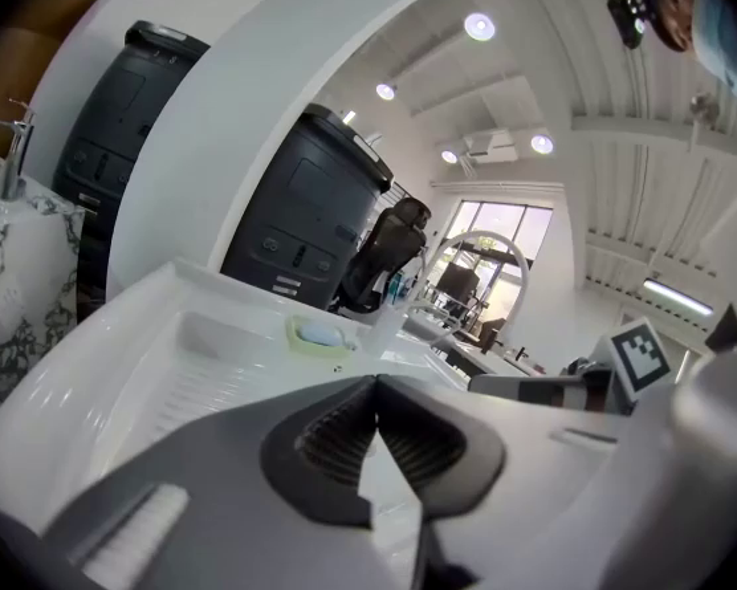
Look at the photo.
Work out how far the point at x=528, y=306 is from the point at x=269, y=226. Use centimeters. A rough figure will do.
Approx. 535 centimeters
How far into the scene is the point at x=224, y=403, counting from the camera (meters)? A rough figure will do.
Approx. 0.23 meters
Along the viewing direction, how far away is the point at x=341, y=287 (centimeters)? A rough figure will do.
Approx. 124 centimeters
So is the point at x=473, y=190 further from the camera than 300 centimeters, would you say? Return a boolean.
True
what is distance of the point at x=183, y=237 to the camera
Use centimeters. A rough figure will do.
Approx. 27 centimeters
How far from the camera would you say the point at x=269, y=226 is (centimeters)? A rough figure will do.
Approx. 59 centimeters
